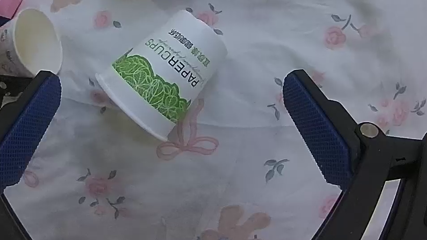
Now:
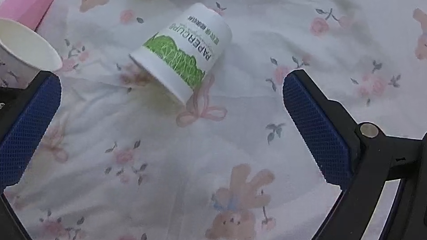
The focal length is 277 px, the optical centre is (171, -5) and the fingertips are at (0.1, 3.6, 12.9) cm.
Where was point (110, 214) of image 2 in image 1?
out of view
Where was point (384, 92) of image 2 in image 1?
[405, 121]
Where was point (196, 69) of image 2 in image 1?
[178, 99]
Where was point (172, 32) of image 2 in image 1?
[149, 51]
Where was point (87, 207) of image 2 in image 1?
[62, 236]
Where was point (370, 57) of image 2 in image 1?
[392, 79]
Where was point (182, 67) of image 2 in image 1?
[160, 98]
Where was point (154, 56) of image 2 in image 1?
[124, 83]
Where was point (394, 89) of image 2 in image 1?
[416, 118]
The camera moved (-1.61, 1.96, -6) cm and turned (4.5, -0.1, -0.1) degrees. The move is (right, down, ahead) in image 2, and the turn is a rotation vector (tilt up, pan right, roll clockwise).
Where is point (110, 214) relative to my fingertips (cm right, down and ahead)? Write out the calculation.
In image 1: out of view, so can't triangulate
Depth ≈ 19.9 cm
Right of the camera ≈ -5.9 cm
Down from the camera ≈ 21.1 cm
Offset = (right, down, depth) - fingertips = (-5.9, 21.1, 19.9) - (0.1, 3.6, 12.9) = (-6.0, 17.5, 7.0) cm
Between the fingers? no
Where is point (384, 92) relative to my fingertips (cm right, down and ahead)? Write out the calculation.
In image 1: (405, 121)
Lens distortion: too large to triangulate
Depth ≈ 19.6 cm
Right of the camera ≈ 20.6 cm
Down from the camera ≈ 9.4 cm
Offset = (right, down, depth) - fingertips = (20.6, 9.4, 19.6) - (0.1, 3.6, 12.9) = (20.5, 5.8, 6.7) cm
Between the fingers? no
